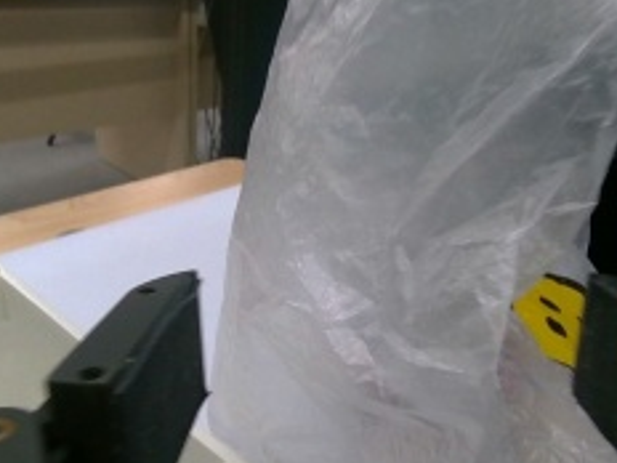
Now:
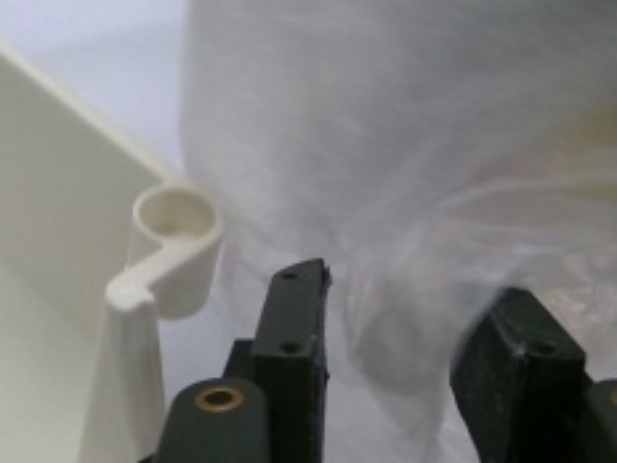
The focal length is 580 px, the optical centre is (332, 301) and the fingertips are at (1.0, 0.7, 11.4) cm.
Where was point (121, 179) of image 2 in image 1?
[199, 459]
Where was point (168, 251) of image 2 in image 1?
out of view
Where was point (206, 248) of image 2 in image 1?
out of view
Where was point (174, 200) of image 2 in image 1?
out of view
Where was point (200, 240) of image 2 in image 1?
out of view
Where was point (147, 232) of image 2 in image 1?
out of view
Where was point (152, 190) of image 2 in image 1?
out of view
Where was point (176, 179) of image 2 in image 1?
[232, 459]
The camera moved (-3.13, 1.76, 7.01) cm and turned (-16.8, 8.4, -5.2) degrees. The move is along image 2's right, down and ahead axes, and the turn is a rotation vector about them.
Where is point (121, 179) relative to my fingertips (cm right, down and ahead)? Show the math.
Same point in image 1: (199, 459)
Lens distortion: small
Without the rotation = (199, 459) rotated by (16.8, -8.4, 5.2) degrees = (105, 272)
Shift in y = 272 - 179 = 93 px
Pixels from centre = 272 - 301 = -29 px
Depth = (focal length * move down - pixels from centre * move ahead) / shift = (580 * 1.76 - (-29) * 7.01) / 93 = (1020.8 - (-203.29)) / 93 = 1224.09 / 93 = 13.2 cm
Right of the camera = (x - centre x) * depth / focal length = (121 - 332) * 13.2 / 580 = -4.8 cm
Down from the camera = (y - centre y) * depth / focal length = (179 - 301) * 13.2 / 580 = -2.8 cm
Offset = (right, down, depth) - fingertips = (-4.8, -2.8, 13.2) - (1.0, 0.7, 11.4) = (-5.8, -3.5, 1.8) cm
Between the fingers? no
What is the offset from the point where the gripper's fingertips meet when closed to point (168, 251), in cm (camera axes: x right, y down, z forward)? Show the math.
Same point in image 1: out of view, so can't triangulate
Depth: about 11.2 cm
Right of the camera = (x - centre x) * depth / focal length = (168 - 332) * 11.2 / 580 = -3.2 cm
Down from the camera = (y - centre y) * depth / focal length = (251 - 301) * 11.2 / 580 = -1.0 cm
Offset = (right, down, depth) - fingertips = (-3.2, -1.0, 11.2) - (1.0, 0.7, 11.4) = (-4.2, -1.7, -0.2) cm
Between the fingers? maybe
